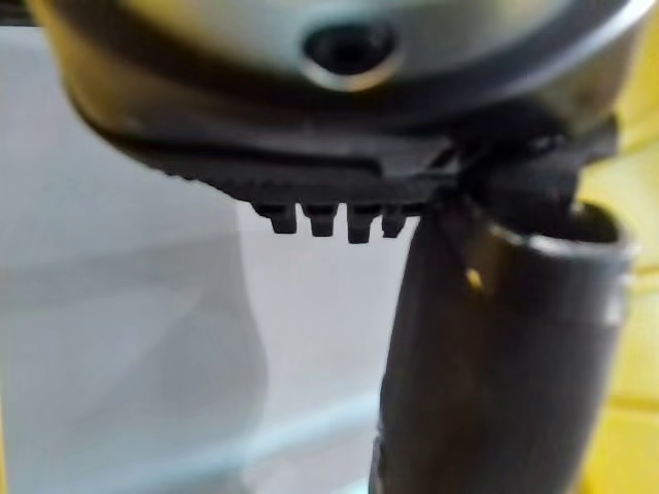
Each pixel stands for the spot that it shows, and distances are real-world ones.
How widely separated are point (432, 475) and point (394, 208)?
65mm

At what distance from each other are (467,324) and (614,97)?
41mm

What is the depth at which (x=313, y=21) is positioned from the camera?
42 millimetres

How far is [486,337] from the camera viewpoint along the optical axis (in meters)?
0.050

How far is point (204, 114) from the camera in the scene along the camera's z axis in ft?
0.151

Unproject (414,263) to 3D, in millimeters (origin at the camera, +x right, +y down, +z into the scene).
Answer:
(15, 0, 67)

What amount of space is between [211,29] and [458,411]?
0.237ft

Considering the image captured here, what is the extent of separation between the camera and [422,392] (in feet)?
0.207

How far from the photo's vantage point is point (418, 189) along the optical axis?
0.060 meters

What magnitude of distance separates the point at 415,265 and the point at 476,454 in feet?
0.124

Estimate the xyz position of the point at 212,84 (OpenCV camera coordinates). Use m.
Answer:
(-0.019, -0.025, 0.043)

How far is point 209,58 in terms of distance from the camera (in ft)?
0.134

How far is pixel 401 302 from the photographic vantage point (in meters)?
0.070

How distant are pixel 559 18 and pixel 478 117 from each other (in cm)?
1.6

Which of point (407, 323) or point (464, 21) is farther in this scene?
point (407, 323)

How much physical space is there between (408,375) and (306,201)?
4.6 centimetres

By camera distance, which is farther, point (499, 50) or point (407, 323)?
point (407, 323)

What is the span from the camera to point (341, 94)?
0.150 feet

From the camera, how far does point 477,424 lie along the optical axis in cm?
5.5

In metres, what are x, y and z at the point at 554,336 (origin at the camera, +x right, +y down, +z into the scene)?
(0.031, 0.011, 0.045)
